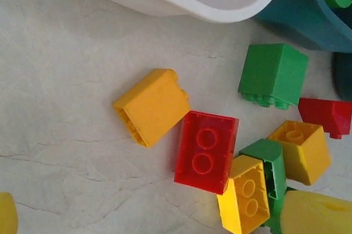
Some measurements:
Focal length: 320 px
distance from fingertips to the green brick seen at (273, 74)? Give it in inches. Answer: Around 6.3 in.
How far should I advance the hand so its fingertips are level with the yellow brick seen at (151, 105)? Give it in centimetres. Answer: Around 9.4 cm.
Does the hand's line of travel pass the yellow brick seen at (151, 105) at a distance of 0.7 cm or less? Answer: Nope.
